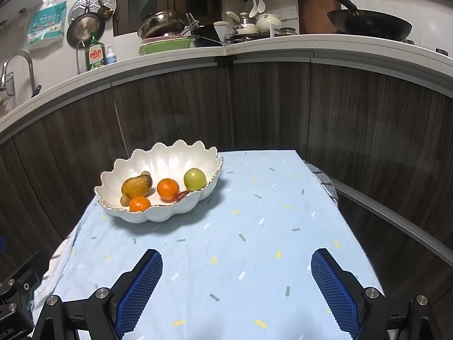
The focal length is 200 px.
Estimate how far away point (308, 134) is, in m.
0.526
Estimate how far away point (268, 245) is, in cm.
30.0
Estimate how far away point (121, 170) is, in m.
0.444
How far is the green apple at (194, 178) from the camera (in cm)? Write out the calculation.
Actual size ≈ 4.7 cm
Opposite edges: (184, 185), (204, 173)
Apparent size = sqrt((204 - 184)^2 + (185 - 173)^2) = 23 px
Depth = focal length * actual size / apparent size = 200 * 4.7 / 23 = 40.9 cm
